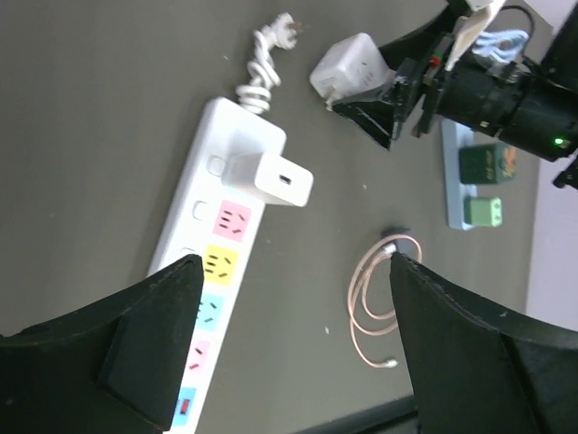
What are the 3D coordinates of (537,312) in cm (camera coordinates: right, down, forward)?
(55.1, 21.1, 79.3)

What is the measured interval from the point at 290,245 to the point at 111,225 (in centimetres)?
18.4

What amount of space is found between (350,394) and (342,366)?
1.77 inches

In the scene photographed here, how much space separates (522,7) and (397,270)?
796 millimetres

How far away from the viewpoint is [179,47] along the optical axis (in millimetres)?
326

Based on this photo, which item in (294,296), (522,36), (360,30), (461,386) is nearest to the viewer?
(461,386)

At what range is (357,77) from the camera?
0.373m

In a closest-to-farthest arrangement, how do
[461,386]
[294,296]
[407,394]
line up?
1. [461,386]
2. [294,296]
3. [407,394]

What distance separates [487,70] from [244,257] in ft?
0.862

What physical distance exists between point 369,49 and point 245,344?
337 mm

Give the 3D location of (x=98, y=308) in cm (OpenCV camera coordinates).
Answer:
(-4.8, 2.3, 9.1)

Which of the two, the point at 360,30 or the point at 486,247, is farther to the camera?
the point at 486,247

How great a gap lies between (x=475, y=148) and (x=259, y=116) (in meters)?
0.326

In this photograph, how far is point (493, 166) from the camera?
494 mm

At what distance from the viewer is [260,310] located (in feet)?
1.285

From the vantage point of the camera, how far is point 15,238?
0.268m

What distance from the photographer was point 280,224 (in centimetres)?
39.9

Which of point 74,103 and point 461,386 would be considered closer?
point 461,386

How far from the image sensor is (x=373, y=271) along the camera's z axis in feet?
1.602

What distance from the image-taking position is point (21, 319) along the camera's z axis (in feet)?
0.897

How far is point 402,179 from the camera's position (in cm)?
51.1

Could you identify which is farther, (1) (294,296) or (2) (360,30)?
(2) (360,30)

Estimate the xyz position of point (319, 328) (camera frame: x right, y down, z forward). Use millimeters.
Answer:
(37, 134, 441)
